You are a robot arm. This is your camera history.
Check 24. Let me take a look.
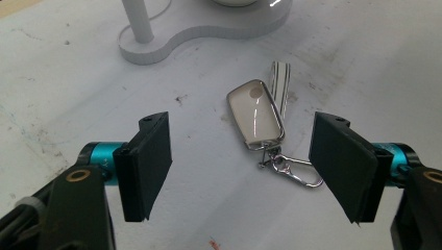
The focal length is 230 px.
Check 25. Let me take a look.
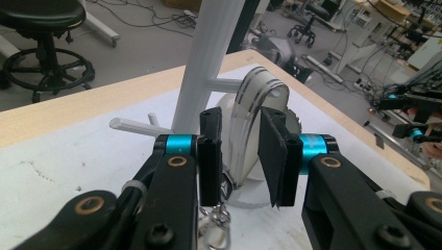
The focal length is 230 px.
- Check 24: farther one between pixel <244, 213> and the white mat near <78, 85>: The white mat near <78, 85>
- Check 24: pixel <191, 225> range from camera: 17.2 cm
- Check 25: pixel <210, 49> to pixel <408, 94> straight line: 44.3 cm
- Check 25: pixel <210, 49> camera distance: 12.1 cm
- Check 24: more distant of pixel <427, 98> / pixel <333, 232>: Pixel <427, 98>
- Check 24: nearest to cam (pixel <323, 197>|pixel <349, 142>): Pixel <349, 142>
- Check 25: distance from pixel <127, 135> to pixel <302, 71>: 193.4 cm
